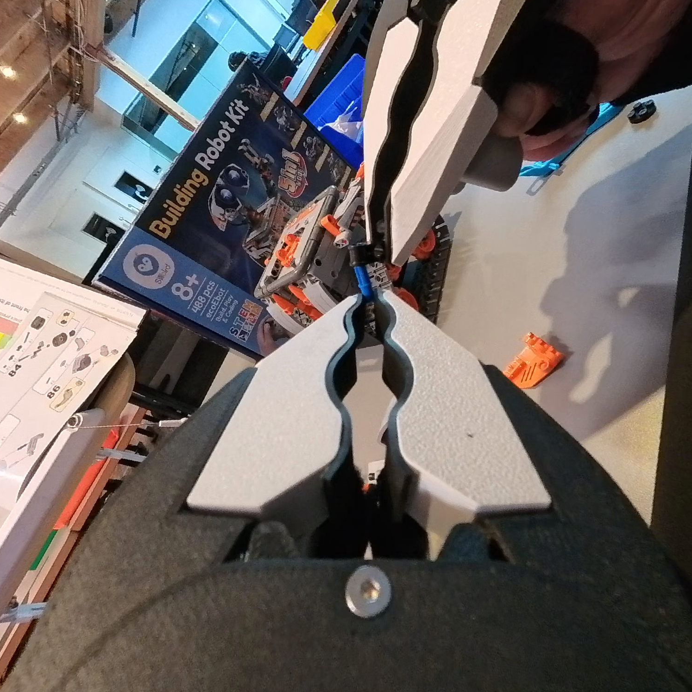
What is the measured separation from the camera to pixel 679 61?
155mm

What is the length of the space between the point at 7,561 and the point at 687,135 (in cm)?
58.3

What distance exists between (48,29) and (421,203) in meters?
7.26

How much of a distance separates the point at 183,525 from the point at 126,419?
1.88 meters

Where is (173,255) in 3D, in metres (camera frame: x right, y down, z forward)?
(-0.182, -0.098, 0.409)

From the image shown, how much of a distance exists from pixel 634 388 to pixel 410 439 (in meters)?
0.17

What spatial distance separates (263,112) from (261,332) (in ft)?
0.91

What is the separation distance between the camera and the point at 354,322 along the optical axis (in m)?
0.12

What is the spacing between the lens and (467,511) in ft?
0.21

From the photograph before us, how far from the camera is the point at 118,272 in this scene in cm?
38.2

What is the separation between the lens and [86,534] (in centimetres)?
6.4

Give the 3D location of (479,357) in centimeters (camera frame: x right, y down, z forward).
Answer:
(9.6, 0.7, 26.1)

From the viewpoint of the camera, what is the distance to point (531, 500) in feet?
0.21

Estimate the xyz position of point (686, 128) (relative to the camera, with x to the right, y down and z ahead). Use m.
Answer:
(0.213, -0.136, 0.213)

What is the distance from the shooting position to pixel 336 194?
0.31 m

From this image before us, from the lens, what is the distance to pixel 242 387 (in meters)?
0.09

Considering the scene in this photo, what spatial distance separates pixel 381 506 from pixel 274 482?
194mm

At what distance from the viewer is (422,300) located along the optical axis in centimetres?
33.0
